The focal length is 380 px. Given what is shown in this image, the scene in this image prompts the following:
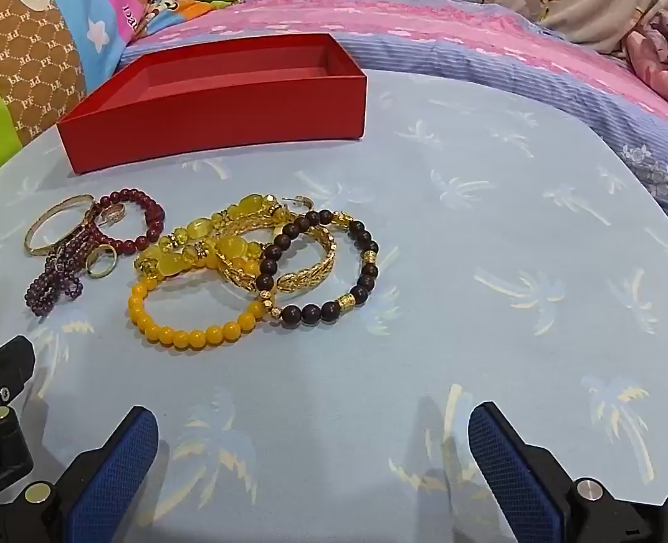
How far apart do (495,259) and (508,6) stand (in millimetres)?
1251

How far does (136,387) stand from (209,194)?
0.435 feet

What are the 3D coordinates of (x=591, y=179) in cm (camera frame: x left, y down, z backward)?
(-22.0, -8.3, -27.1)

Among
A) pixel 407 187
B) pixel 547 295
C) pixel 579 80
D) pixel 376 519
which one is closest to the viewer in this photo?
pixel 376 519

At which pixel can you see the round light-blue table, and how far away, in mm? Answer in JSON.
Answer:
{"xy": [499, 321], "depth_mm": 162}

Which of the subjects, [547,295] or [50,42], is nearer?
[547,295]

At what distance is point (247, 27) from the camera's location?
0.527m

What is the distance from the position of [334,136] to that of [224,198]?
10.3 centimetres

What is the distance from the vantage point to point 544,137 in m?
0.323

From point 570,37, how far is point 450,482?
1365 mm

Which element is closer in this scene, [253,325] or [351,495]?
[351,495]

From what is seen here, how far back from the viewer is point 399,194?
0.757 feet

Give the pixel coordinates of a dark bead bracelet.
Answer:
[343, 308]

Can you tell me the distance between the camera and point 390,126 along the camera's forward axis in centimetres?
30.7

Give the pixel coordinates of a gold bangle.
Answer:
(45, 227)

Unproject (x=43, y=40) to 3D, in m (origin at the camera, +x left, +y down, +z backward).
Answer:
(0.361, -0.309, -0.321)

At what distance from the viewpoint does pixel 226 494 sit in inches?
4.24

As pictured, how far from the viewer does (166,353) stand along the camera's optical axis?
0.484 feet

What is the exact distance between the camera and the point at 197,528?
0.322ft

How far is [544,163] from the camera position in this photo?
0.280 meters
